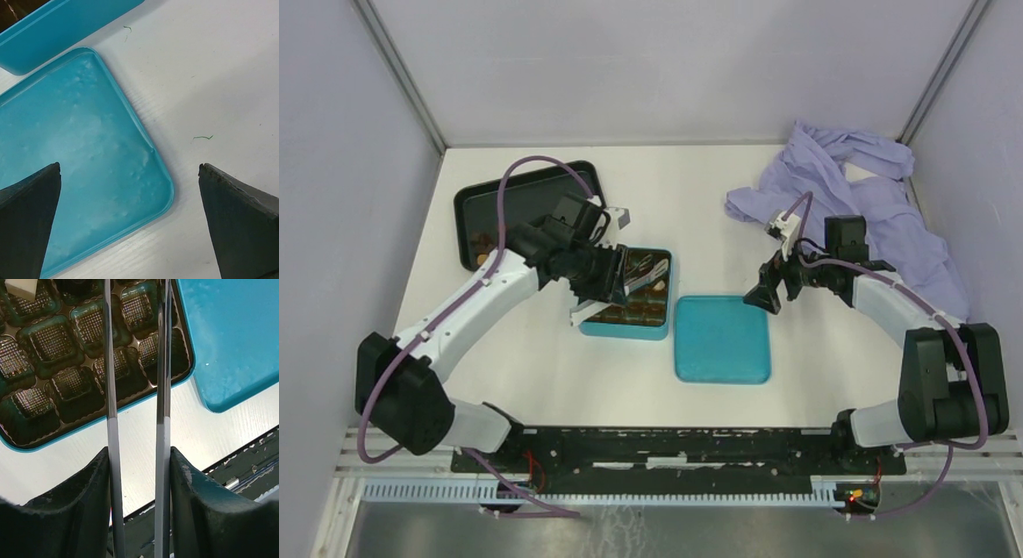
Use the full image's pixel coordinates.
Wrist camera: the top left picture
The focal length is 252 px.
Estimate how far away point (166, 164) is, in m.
0.228
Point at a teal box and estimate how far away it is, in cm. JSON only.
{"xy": [61, 26], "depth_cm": 23.8}
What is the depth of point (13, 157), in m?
0.263
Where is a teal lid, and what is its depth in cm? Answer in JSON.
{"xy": [67, 157], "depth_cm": 24.9}
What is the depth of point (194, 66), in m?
0.236
